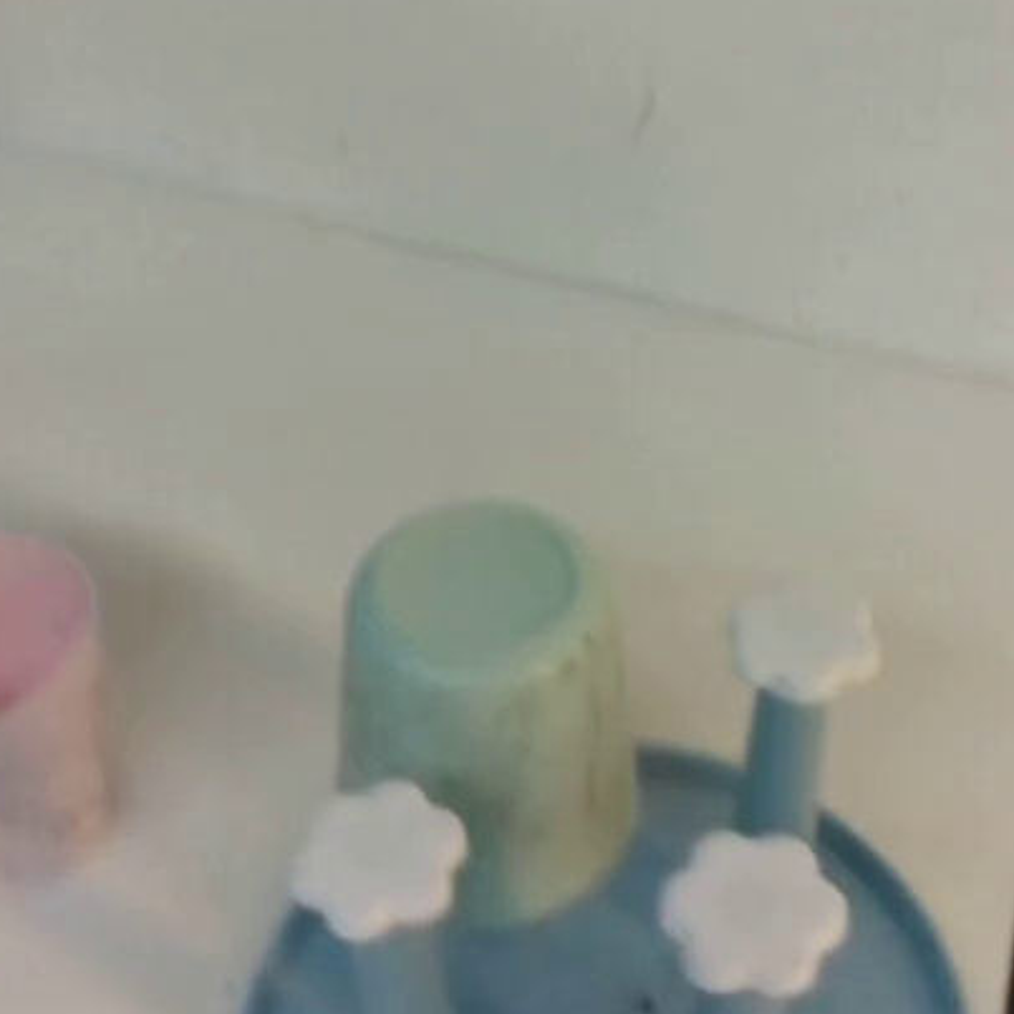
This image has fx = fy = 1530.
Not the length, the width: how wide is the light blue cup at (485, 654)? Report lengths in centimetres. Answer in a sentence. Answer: Width-wise, the light blue cup at (485, 654) comes in at 6.2 centimetres.
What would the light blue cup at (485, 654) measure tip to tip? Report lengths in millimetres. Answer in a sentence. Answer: In the real world, the longest dimension of the light blue cup at (485, 654) is about 102 millimetres.
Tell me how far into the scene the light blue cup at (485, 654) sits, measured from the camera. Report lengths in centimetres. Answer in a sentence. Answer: From the viewpoint of this photo, the light blue cup at (485, 654) is 31.2 centimetres away.
